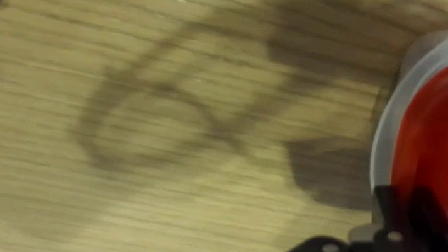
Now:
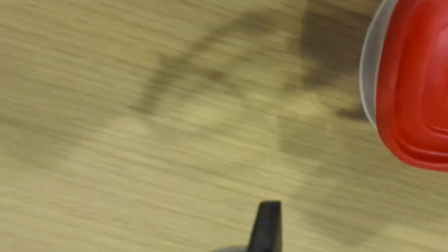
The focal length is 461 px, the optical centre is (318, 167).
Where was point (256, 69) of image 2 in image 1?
[258, 165]
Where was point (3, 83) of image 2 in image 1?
out of view
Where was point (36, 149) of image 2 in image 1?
out of view
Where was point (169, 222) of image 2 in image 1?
out of view
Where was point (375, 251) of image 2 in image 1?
out of view
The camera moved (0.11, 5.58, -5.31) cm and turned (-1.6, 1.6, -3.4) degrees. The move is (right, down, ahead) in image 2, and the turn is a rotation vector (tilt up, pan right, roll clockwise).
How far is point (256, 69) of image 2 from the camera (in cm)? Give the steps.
Match in image 1: (258, 165)
Lens distortion: small
Without the rotation = (258, 165) rotated by (1.6, -1.6, 3.4) degrees = (245, 148)
Shift in y = 148 - 69 = 79 px
Pixels from centre = 148 - 167 = -19 px
Depth = (focal length × move down - pixels from centre × move ahead) / shift = (461 × 5.58 - (-19) × (-5.31)) / 79 = (2572.38 - 100.89) / 79 = 2471.49 / 79 = 31.3 cm
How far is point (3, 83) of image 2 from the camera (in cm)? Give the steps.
Match in image 1: out of view, so can't triangulate
Estimated depth ≈ 31.1 cm
